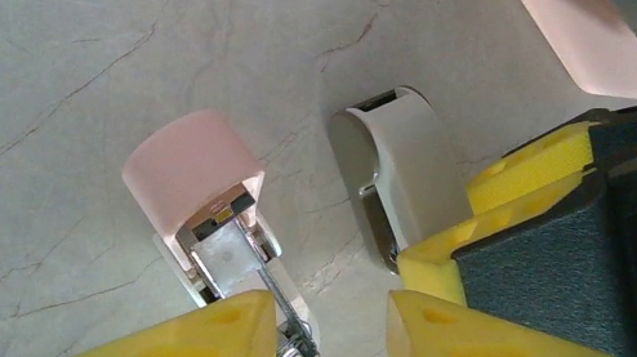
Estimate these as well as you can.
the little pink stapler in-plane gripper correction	left 1 in, up 1 in
